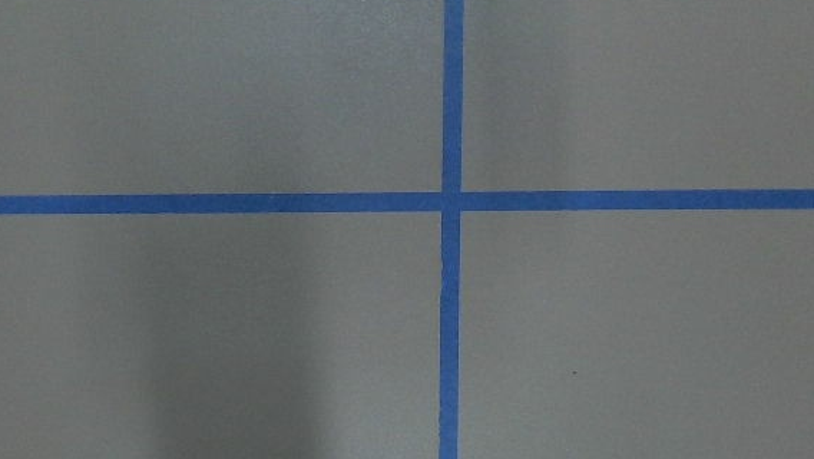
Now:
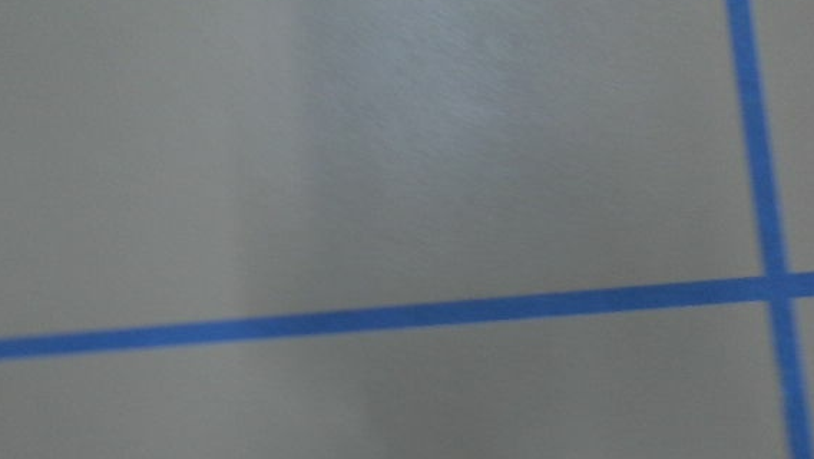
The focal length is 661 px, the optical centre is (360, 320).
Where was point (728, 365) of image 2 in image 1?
[409, 260]
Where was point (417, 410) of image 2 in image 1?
[169, 281]
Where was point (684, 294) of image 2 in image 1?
[381, 202]
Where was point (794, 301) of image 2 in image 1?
[463, 214]
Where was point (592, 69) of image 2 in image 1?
[328, 6]
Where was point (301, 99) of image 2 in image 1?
[84, 6]
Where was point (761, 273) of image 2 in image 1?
[441, 189]
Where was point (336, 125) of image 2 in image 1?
[112, 33]
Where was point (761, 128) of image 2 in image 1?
[454, 70]
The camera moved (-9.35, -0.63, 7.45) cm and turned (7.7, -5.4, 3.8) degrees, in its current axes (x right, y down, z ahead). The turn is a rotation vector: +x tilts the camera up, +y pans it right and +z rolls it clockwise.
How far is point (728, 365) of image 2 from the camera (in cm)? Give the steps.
In image 1: (409, 260)
Lens distortion: small
Corrected for the turn = (409, 260) rotated by (-7.7, 5.4, -3.8) degrees = (471, 344)
Shift in x = 471 - 728 = -257 px
Pixels from centre = 471 - 360 = 111 px
Depth = (focal length * move right - pixels from centre * move ahead) / shift = (661 * (-9.35) - 111 * 7.45) / (-257) = (-6180.35 - 826.95) / (-257) = -7007.3 / (-257) = 27.3 cm
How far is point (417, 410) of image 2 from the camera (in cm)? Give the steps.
In image 1: (169, 281)
Lens distortion: small
Corrected for the turn = (169, 281) rotated by (-7.7, 5.4, -3.8) degrees = (235, 380)
Shift in x = 235 - 417 = -182 px
Pixels from centre = 235 - 360 = -125 px
Depth = (focal length * move right - pixels from centre * move ahead) / shift = (661 * (-9.35) - (-125) * 7.45) / (-182) = (-6180.35 - (-931.25)) / (-182) = -5249.1 / (-182) = 28.8 cm
